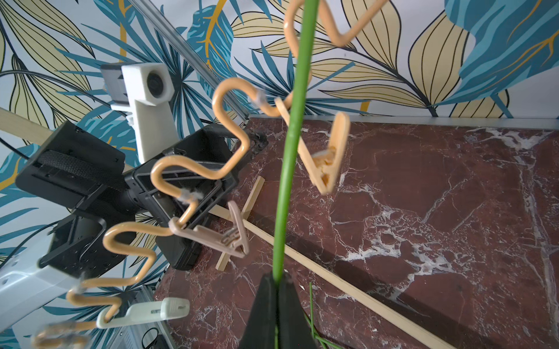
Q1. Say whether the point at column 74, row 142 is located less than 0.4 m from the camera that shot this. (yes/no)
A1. yes

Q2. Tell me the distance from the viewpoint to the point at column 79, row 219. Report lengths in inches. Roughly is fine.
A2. 9 in

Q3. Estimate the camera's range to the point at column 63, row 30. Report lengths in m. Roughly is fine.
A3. 0.47 m

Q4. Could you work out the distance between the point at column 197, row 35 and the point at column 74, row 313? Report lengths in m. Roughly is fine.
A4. 0.86 m

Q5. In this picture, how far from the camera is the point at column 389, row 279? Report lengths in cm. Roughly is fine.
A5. 35 cm

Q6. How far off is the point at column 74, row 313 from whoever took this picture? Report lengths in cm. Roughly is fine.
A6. 59 cm

